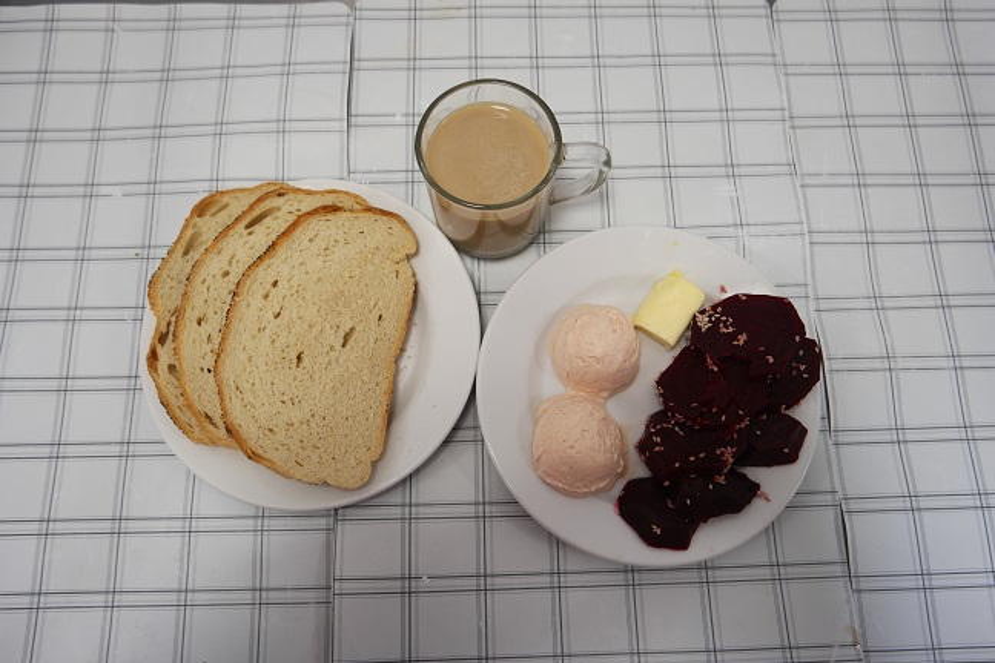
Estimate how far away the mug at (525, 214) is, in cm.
41.6
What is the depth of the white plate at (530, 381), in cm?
42.1
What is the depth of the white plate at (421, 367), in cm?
42.7
